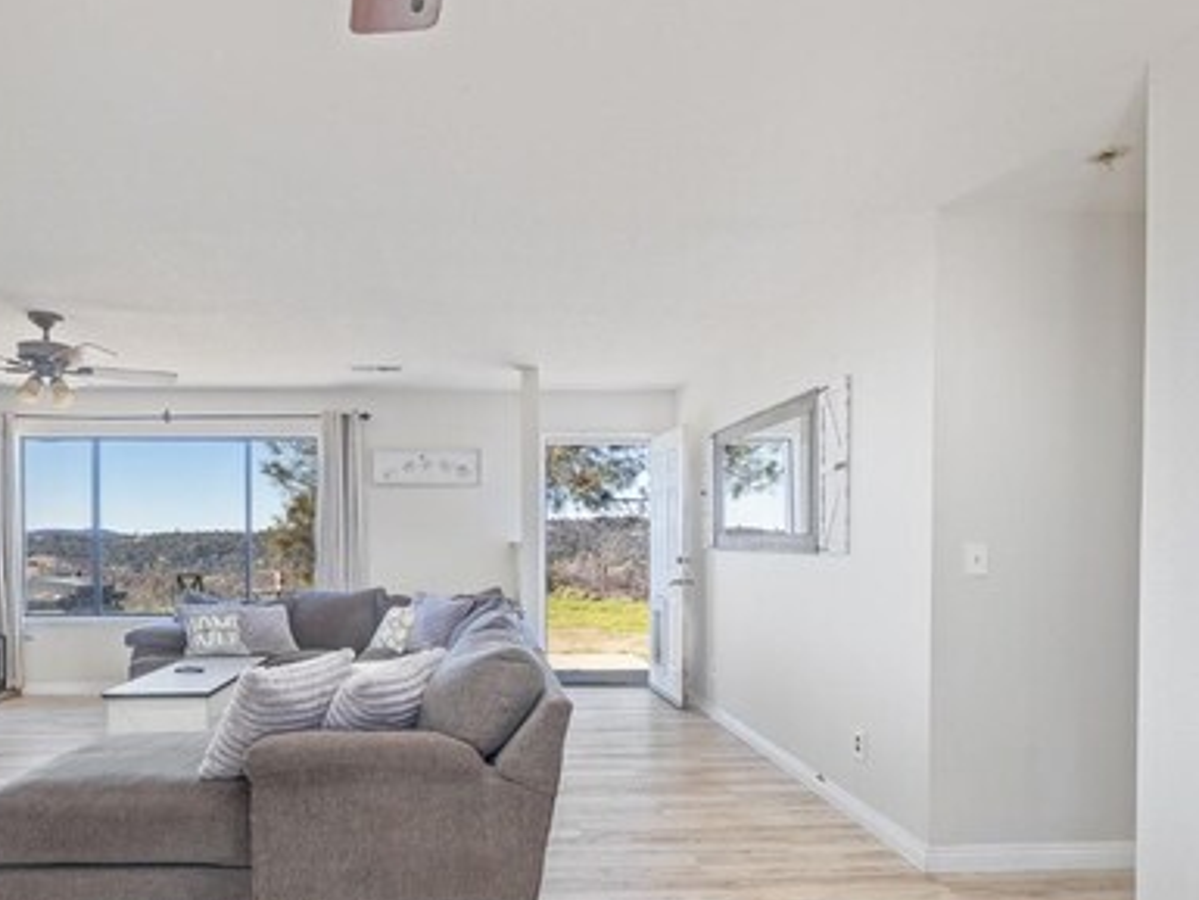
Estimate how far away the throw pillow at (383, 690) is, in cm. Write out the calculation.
Opposite edges: (324, 727), (444, 651)
True span: about 44.2 cm
Apparent span = sqrt((444 - 324)^2 + (727 - 651)^2) = 142 px
Focal length: about 910 px
Distance from the camera = focal length * true span / apparent span = 910 * 44.2 / 142 = 283.3 cm
